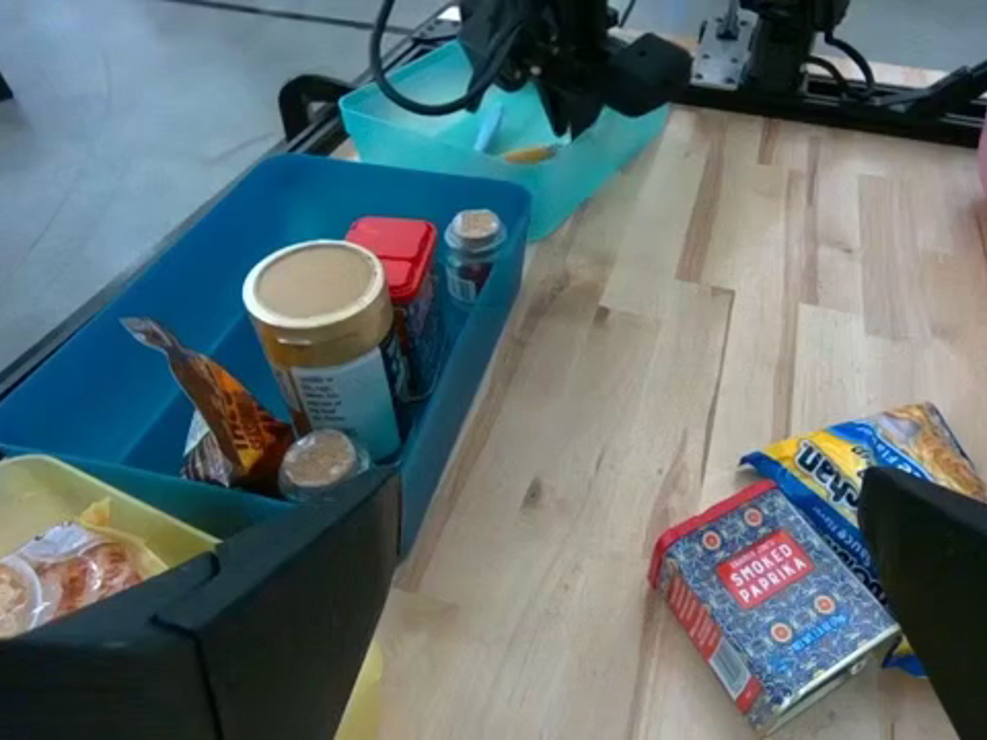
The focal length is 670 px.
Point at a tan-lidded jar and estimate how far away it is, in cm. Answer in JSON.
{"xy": [317, 305], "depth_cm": 28.2}
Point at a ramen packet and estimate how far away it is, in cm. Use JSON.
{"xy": [815, 463], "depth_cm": 32.6}
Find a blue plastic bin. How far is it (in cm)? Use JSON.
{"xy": [99, 410], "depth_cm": 33.7}
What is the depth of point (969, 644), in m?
0.082
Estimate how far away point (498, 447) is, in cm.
36.7
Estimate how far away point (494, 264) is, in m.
0.373
